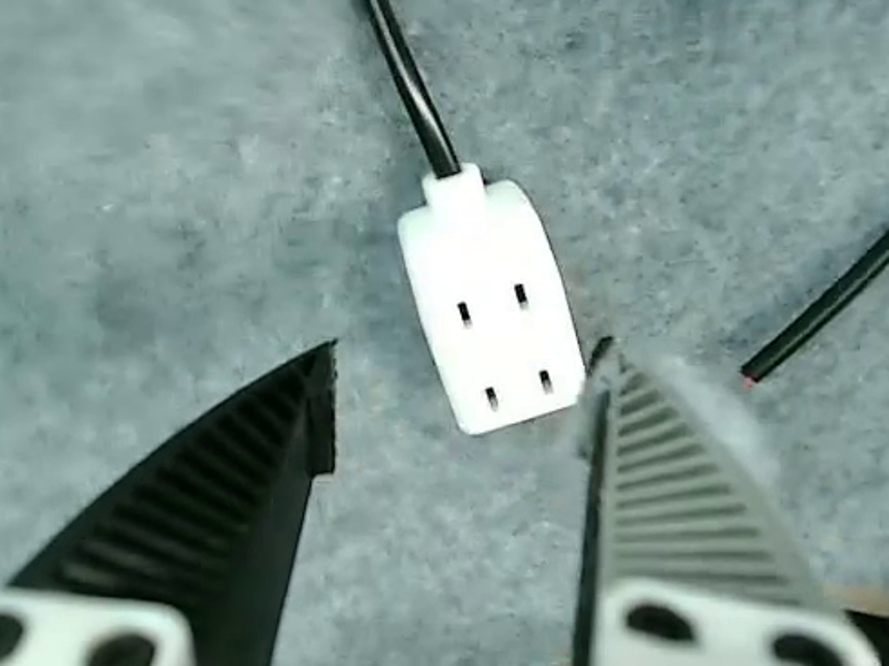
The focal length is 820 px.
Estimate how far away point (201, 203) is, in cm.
17.3
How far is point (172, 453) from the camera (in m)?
0.102
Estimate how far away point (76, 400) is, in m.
0.197
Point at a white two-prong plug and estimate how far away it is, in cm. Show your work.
Position in the image: (477, 250)
Endpoints: (451, 176), (529, 419)
Size in the image = sqrt((529 - 451)^2 + (419 - 176)^2) = 255 px
Actual size: about 5.4 cm
Distance = focal length * actual size / size in the image = 820 * 5.4 / 255 = 17.4 cm
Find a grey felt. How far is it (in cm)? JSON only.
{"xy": [111, 163], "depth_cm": 16.9}
